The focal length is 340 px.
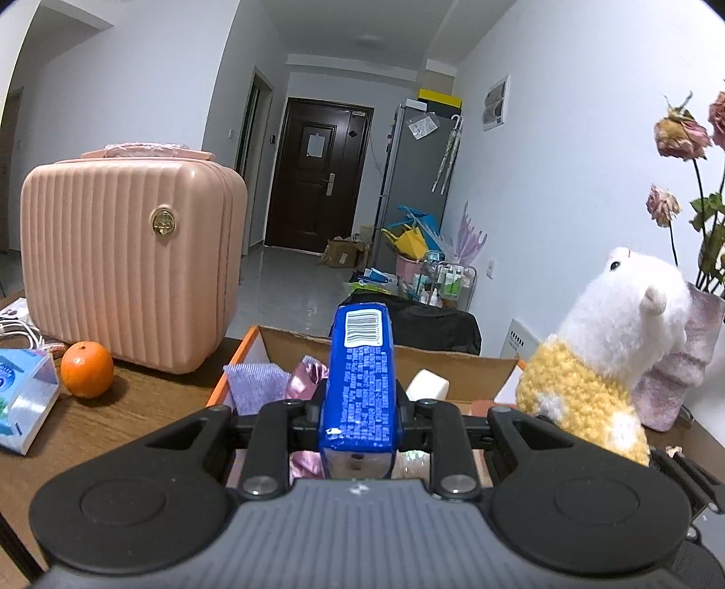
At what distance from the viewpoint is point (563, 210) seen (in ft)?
3.552

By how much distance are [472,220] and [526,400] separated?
2.118 metres

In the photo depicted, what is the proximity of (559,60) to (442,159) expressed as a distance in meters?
1.637

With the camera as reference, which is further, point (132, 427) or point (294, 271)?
point (294, 271)

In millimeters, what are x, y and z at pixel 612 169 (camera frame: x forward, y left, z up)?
(796, -800, 425)

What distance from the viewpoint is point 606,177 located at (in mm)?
827

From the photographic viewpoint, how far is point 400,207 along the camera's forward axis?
8.057 feet

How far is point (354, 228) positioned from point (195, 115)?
9.356ft

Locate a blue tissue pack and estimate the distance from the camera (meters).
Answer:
[360,376], 0.120 meters

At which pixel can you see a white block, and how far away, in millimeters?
(428, 385), 328 millimeters

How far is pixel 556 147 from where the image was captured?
1.131 meters

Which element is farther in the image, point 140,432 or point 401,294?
point 401,294

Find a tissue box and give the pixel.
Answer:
[25,403]

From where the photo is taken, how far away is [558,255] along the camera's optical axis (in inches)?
43.60

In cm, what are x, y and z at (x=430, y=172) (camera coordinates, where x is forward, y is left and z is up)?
(268.8, -58.5, 110.9)

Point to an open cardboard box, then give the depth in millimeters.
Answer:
(453, 365), 388 millimeters

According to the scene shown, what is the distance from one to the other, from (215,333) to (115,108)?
9.809ft

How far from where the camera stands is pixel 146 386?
31.1 centimetres

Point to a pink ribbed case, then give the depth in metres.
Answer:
[132,263], 0.282 metres

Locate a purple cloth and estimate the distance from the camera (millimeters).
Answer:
[254,385], 260 millimeters

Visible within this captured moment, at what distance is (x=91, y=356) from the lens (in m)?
0.255

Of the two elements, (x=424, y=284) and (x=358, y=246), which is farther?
(x=358, y=246)

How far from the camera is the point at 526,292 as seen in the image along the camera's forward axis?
131.9cm
